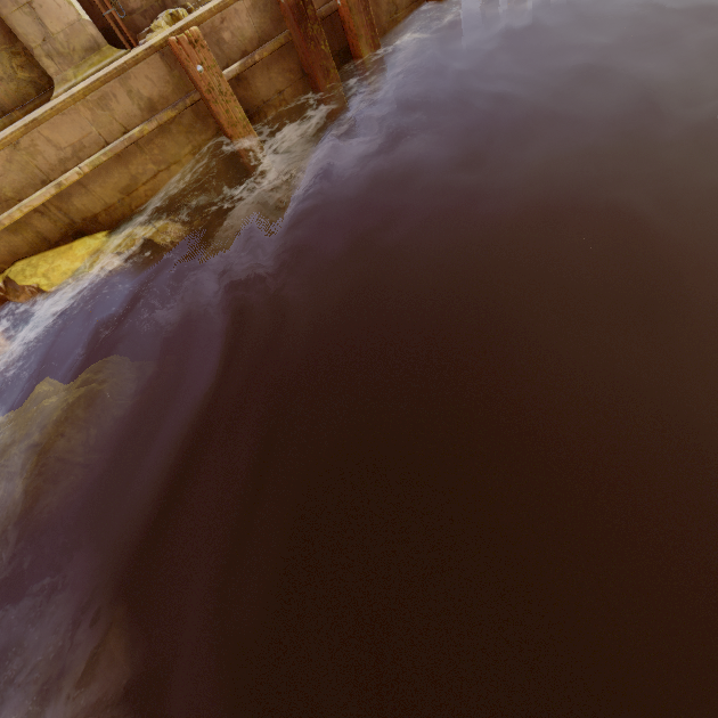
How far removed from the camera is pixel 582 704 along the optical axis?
177 centimetres

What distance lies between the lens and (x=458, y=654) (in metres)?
2.05

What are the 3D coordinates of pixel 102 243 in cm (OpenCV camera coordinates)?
(-408, -184, 585)

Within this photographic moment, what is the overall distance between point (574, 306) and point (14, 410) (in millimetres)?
7531

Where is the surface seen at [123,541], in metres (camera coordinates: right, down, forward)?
(-2.15, 1.67, 3.34)

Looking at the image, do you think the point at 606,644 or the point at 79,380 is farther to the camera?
the point at 79,380

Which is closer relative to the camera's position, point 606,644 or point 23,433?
point 606,644

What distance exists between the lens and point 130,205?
598 centimetres

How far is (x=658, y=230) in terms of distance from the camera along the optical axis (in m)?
3.22

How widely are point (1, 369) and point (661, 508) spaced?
815 centimetres

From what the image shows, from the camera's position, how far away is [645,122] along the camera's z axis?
414 centimetres

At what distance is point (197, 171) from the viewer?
6.18m

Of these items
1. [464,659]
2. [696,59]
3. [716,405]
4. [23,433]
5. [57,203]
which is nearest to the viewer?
[464,659]

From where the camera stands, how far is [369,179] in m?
5.72

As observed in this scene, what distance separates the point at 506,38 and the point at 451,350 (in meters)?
7.48

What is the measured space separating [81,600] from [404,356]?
3.29 metres

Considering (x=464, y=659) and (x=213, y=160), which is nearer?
(x=464, y=659)

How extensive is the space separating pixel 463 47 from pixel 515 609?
28.5 ft

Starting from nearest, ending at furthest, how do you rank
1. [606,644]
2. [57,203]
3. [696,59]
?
[606,644] → [696,59] → [57,203]

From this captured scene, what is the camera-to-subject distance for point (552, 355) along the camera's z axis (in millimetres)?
2901

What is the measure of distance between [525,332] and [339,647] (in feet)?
8.84

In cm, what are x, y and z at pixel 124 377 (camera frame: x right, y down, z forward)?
(-270, 22, 423)

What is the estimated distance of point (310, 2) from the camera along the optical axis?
5351mm
